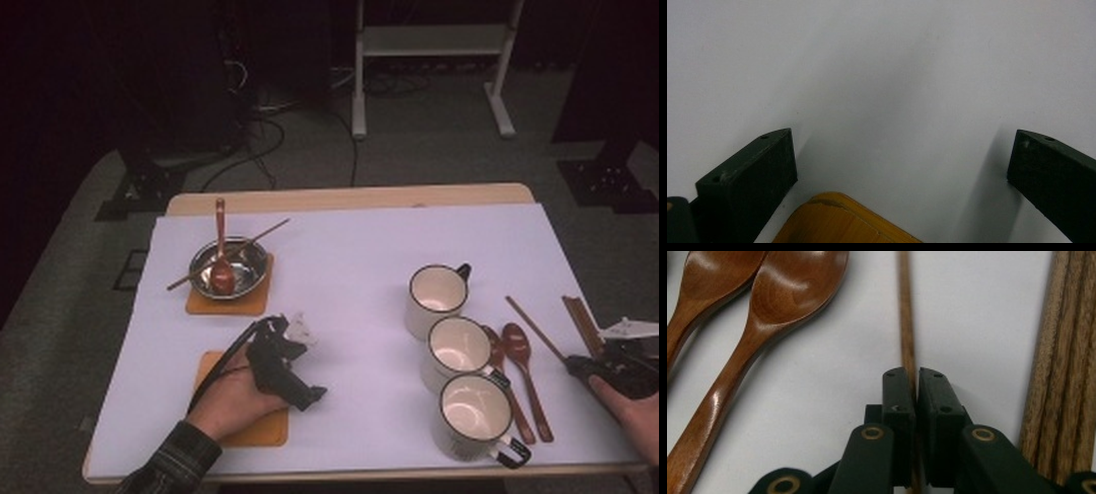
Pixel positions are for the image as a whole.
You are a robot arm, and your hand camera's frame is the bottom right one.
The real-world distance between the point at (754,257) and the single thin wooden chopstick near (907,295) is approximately 3.2 inches.
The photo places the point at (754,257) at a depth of 5.4 inches.
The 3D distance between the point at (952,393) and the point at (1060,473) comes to 2.2 inches.
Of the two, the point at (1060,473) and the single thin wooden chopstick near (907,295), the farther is the single thin wooden chopstick near (907,295).
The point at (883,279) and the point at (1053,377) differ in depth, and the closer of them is the point at (1053,377).
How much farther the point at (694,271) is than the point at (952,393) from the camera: 2.0 inches.
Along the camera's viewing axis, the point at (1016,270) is 5.4 inches out.
